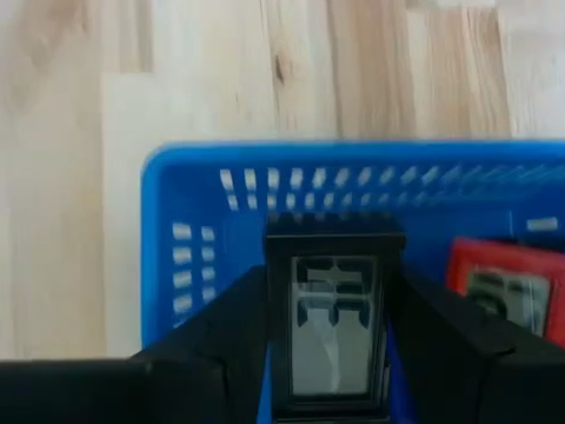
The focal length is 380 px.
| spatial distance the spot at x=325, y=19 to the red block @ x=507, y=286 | 132 mm |
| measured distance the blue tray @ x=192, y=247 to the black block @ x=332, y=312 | 51 mm |
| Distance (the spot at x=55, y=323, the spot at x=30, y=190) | 53 mm |
